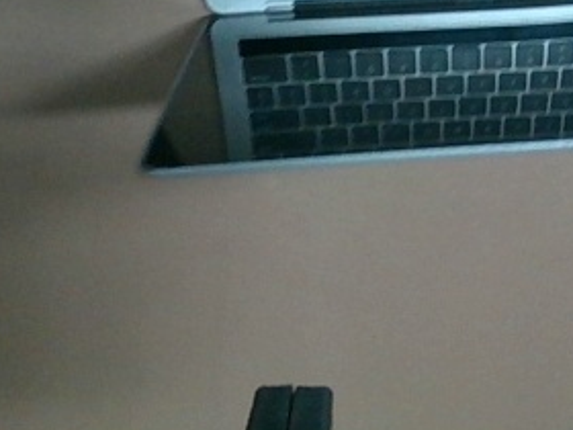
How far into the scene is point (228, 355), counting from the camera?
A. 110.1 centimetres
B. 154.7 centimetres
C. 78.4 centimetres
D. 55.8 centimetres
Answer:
D. 55.8 centimetres
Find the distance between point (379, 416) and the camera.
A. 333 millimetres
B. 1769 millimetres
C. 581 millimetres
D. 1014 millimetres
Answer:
C. 581 millimetres
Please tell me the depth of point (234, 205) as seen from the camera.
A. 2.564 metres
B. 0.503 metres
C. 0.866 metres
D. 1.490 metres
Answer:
B. 0.503 metres
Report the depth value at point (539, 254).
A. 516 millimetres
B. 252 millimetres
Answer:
A. 516 millimetres
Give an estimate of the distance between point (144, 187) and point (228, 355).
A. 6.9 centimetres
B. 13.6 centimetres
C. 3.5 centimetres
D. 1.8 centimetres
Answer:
B. 13.6 centimetres
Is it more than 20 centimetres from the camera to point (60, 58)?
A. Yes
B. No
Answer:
A. Yes
